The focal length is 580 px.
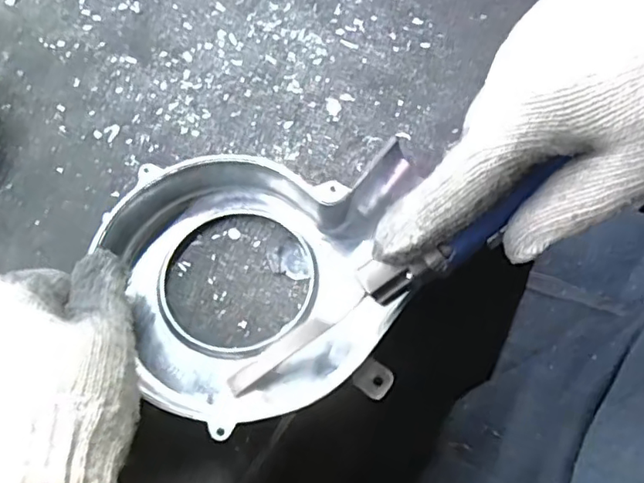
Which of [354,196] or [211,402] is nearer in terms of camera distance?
[211,402]

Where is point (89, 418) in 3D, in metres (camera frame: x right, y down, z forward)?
(-0.085, 0.065, 0.214)

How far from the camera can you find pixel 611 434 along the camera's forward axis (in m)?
0.292

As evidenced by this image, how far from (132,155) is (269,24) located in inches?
5.40

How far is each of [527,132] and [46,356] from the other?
201 millimetres

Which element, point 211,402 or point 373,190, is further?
point 373,190

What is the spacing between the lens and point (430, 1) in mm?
415

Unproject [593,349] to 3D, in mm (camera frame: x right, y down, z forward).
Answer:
(180, 72, 387)

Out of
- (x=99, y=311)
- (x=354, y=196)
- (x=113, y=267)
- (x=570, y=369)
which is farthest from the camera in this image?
(x=570, y=369)

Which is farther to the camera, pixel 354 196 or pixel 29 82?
pixel 29 82

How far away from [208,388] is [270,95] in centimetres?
19.3

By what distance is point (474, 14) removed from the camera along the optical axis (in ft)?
1.341

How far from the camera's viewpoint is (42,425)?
206 millimetres

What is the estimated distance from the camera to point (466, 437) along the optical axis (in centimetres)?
40.2

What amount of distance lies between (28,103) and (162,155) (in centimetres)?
10.3

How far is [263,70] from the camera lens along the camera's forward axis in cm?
39.3

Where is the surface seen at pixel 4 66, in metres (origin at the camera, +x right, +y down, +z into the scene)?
(-0.217, -0.119, 0.399)

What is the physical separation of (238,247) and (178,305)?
4.6cm

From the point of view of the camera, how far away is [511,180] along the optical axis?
0.769 ft

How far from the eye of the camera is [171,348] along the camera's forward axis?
1.012 feet

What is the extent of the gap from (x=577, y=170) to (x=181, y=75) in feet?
0.872

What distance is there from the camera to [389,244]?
25.5 cm

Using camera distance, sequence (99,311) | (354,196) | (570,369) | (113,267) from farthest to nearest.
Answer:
(570,369)
(354,196)
(113,267)
(99,311)
